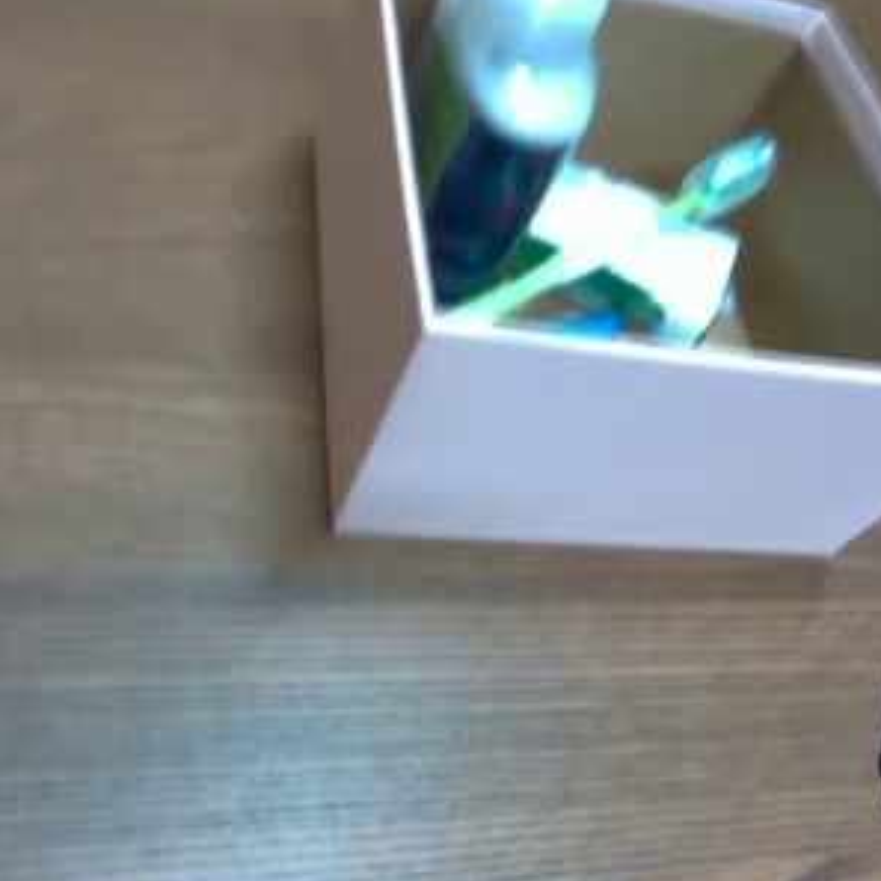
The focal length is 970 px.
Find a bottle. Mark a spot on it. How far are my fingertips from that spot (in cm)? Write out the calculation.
Where the fingertips would meet: pixel (415, 706), depth ~ 9.5 cm
Bottle: pixel (502, 93), depth ~ 28.4 cm
Ahead = object depth - fingertip depth = 28.4 - 9.5 = 18.9 cm
Right of the fingertips ~ 2.4 cm
Down from the fingertips ~ -11.4 cm
Distance = sqrt(ahead**2 + right**2 + down**2) = sqrt(18.9**2 + 2.4**2 + (-11.4)**2) = 22.2 cm
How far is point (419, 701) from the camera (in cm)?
27.0
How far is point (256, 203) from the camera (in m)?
0.370
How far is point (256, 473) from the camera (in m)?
0.299
